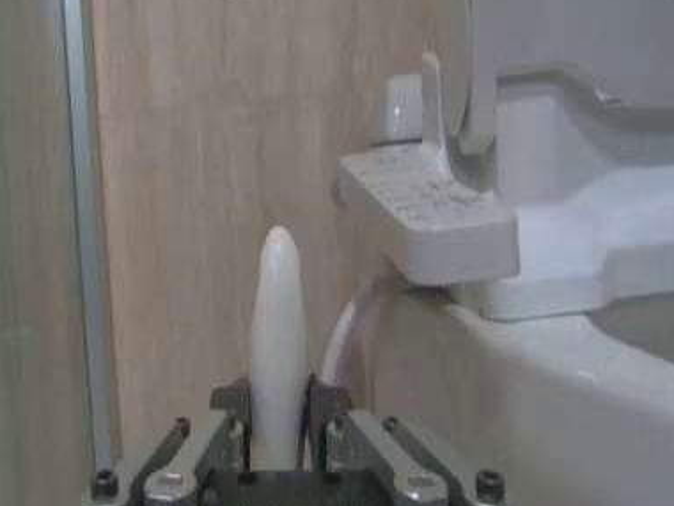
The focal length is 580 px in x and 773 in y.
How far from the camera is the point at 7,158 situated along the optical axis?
0.56 metres

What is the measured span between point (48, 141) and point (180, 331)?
0.826 ft

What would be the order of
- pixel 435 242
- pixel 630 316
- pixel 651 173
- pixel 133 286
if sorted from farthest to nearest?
1. pixel 133 286
2. pixel 651 173
3. pixel 630 316
4. pixel 435 242

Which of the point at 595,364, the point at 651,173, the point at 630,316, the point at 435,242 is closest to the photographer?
the point at 435,242

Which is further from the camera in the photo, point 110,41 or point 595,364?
point 110,41

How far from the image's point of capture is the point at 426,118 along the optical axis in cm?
59.4

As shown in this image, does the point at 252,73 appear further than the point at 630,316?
Yes

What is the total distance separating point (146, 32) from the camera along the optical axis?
2.535ft

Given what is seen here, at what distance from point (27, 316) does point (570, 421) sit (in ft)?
1.75

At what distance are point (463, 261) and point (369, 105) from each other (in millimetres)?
527

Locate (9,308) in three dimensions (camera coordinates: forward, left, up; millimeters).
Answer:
(555, 341, -44)

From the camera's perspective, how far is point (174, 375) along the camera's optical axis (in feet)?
2.47

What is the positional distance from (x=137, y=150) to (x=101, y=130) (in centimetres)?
5.5

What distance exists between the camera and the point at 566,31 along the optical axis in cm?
48.5

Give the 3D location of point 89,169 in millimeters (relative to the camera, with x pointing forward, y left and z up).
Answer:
(738, 339, 84)

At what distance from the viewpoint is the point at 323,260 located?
800 mm

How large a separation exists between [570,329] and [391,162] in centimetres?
19.0

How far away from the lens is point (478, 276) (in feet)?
1.04

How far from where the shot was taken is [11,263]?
56.1 cm

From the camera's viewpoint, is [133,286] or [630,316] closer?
[630,316]

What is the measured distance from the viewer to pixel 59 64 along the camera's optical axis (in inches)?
27.07

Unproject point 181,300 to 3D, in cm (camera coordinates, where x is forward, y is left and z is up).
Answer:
(76.3, 21.5, -4.9)

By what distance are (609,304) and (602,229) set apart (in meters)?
0.05
